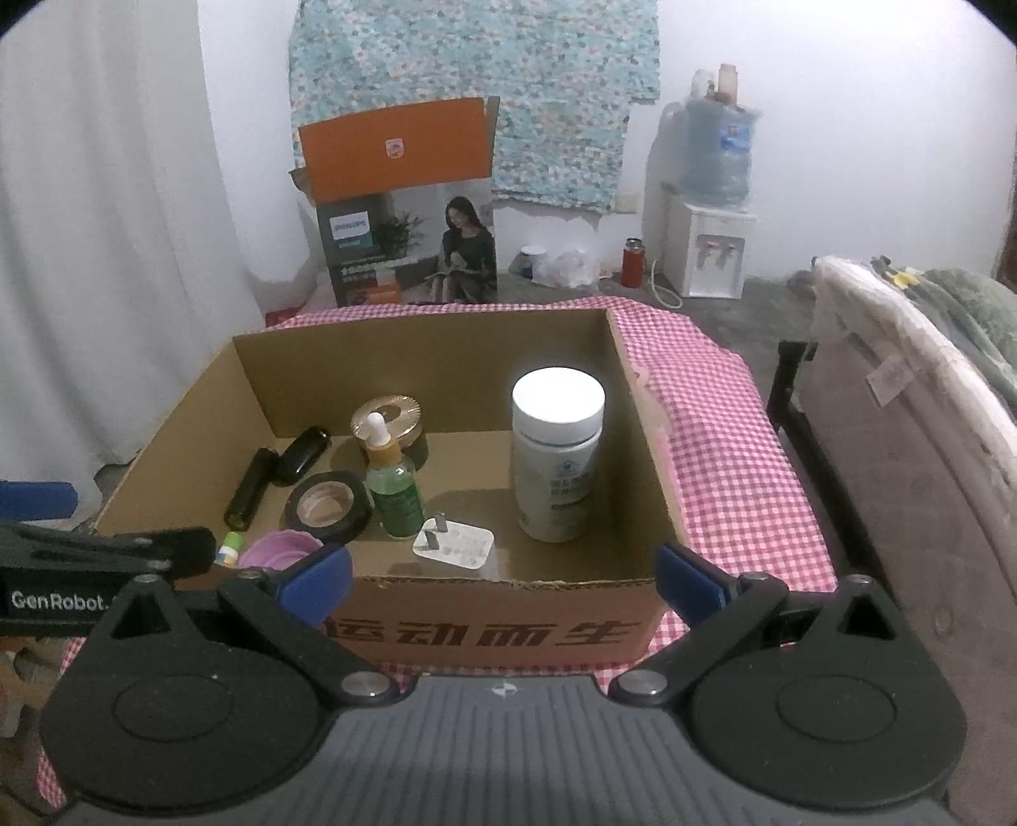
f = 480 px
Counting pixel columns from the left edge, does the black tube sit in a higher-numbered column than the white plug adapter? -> No.
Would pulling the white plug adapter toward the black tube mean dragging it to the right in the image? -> No.
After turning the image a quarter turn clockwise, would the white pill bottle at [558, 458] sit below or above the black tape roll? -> Below.
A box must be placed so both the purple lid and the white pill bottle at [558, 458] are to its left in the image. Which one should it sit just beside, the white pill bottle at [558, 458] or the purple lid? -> The white pill bottle.
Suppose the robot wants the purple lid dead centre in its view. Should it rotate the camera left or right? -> Left.
